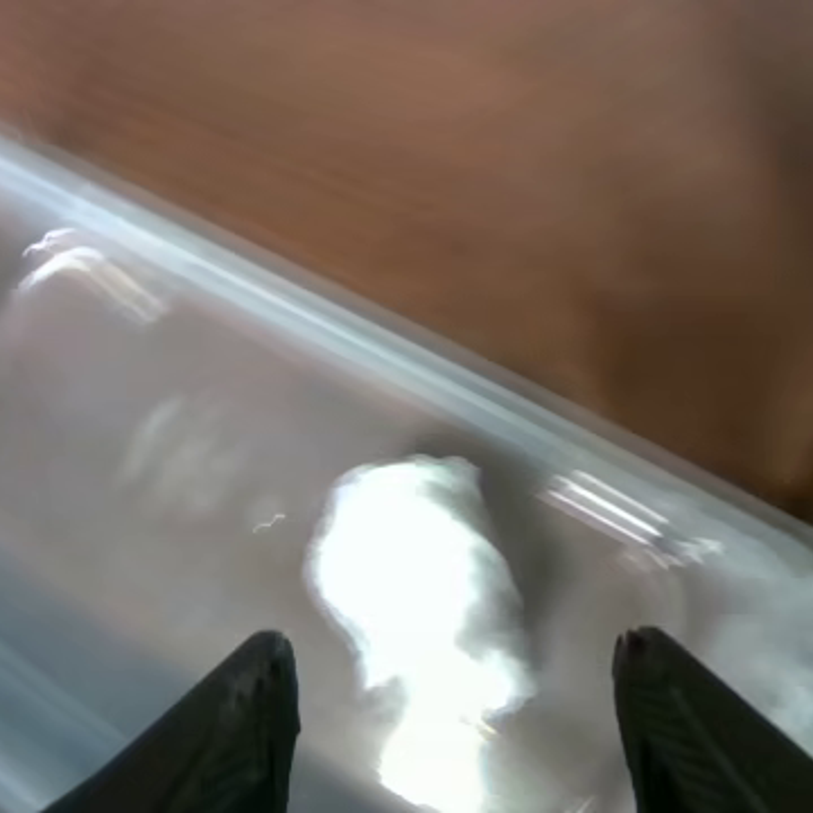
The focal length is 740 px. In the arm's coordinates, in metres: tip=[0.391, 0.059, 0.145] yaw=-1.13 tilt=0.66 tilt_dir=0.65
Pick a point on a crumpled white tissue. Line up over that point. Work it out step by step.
Crumpled white tissue: pixel (421, 595)
Spot straight below the gripper: (521, 598)
Error right in the image ≈ -0.027 m
Error up in the image ≈ 0.002 m
Image right, in the arm's axes = (cos(yaw), sin(yaw)) = (cos(-1.13), sin(-1.13)) = (0.427, -0.904)
Image up, in the arm's axes = (-sin(yaw), cos(yaw)) = (0.904, 0.427)
Move = error right × image right + error up × image up = -0.027 × (0.427, -0.904) + 0.002 × (0.904, 0.427) = (-0.010, 0.025) m
Target = tip + move = (0.391, 0.059) + (-0.010, 0.025) = (0.381, 0.084) m
Distance to move = √((-0.010)² + 0.025²) = 0.027 m
Already lined up (within 0.02 m)? 0.027 ≥ 0.02, so no
